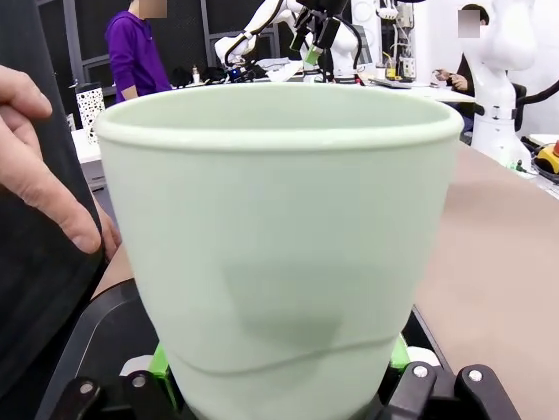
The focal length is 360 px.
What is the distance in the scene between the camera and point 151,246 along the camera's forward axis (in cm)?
6.6

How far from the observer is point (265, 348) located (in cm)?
7.1

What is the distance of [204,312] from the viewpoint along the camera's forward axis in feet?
0.225

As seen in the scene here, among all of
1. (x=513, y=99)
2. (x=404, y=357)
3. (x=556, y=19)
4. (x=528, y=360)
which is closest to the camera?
(x=404, y=357)

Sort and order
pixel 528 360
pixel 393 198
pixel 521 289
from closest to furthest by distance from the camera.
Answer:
pixel 393 198, pixel 528 360, pixel 521 289

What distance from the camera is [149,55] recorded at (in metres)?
1.903

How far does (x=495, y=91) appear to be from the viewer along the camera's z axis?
0.742m

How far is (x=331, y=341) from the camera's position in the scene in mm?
72

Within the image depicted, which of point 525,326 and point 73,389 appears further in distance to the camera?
point 525,326

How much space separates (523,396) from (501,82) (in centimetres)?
81.6

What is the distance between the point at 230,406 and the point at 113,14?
4.724m

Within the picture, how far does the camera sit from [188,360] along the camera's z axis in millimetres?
81

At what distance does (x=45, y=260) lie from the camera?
295mm

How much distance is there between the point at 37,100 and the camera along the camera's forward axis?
0.592 ft

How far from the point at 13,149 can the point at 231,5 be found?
4461 mm

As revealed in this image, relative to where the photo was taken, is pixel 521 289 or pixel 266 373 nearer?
pixel 266 373

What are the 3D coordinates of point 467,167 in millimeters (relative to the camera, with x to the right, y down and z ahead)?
(311, -72, 541)

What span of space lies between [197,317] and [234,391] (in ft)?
0.082

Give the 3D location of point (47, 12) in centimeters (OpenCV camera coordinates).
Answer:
(-293.4, -253.7, 342.8)

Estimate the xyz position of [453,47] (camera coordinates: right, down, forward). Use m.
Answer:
(1.838, -1.737, 3.269)

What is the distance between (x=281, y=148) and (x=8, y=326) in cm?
31.5

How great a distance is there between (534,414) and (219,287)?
21.3cm
